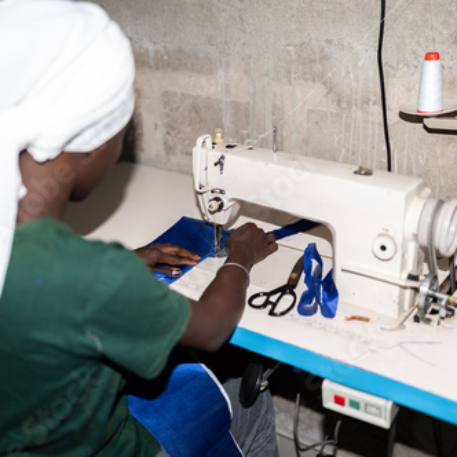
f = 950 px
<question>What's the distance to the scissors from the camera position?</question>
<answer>~5.8 feet</answer>
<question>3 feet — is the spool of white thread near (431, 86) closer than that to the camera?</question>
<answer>no</answer>
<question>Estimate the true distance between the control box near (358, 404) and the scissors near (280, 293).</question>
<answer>~0.9 feet</answer>
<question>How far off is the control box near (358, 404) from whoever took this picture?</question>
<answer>~5.2 feet</answer>
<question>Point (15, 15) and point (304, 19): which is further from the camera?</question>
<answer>point (304, 19)</answer>
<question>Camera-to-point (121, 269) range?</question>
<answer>~4.5 feet</answer>
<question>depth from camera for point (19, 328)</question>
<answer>~4.6 feet</answer>
